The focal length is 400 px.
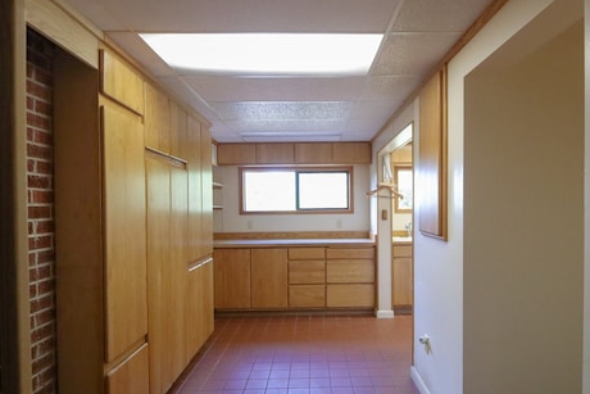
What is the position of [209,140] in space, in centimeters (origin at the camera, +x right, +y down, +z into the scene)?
(-79, -53, 386)

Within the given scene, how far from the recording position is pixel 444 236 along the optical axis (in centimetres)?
211

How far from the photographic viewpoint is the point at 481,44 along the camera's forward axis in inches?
66.4

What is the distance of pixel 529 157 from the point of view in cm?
184

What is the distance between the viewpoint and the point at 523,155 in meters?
1.84

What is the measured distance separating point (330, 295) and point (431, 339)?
2.49 metres

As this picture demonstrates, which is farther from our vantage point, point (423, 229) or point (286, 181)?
point (286, 181)

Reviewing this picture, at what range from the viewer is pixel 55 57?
1.91 m

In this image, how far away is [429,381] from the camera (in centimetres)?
248

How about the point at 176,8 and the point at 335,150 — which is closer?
the point at 176,8

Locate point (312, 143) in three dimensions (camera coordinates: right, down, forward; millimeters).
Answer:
(237, -690, 5169)

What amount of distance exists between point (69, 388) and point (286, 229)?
3.80 m

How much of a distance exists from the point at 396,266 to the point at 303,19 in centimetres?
370

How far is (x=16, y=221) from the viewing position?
33.4 inches

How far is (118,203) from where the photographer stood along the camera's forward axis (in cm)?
204

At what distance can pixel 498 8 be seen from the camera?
4.97 feet

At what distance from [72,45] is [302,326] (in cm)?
354

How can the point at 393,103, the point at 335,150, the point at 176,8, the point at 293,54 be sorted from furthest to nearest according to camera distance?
the point at 335,150 > the point at 393,103 > the point at 293,54 > the point at 176,8

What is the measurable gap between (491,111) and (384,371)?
219 cm

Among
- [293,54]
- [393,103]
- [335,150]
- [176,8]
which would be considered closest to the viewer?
[176,8]

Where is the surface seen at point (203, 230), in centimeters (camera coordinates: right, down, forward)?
(-81, 30, 362)

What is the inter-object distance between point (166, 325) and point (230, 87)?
64.1 inches
